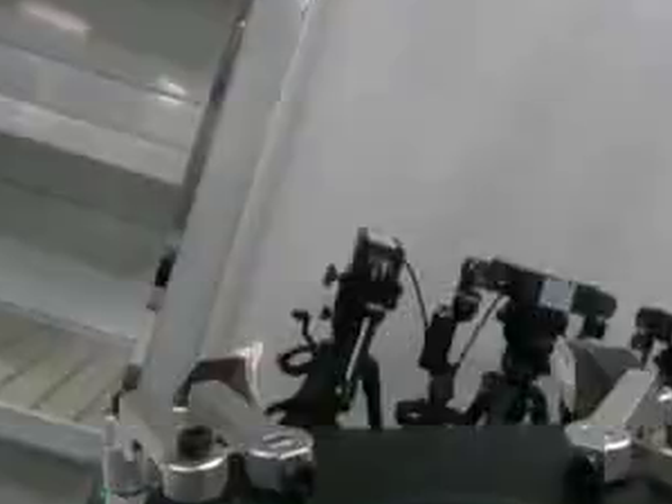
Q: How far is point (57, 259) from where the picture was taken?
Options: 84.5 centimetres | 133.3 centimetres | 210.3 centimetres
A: 133.3 centimetres
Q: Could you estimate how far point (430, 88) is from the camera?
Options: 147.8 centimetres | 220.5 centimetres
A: 147.8 centimetres
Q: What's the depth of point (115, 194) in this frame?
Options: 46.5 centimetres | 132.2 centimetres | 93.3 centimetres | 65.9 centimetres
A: 132.2 centimetres
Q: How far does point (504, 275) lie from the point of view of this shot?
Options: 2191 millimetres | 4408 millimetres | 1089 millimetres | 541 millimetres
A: 1089 millimetres
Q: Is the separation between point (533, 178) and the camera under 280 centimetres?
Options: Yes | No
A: Yes
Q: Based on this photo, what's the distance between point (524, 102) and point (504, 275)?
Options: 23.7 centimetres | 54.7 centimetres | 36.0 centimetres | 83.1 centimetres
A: 54.7 centimetres
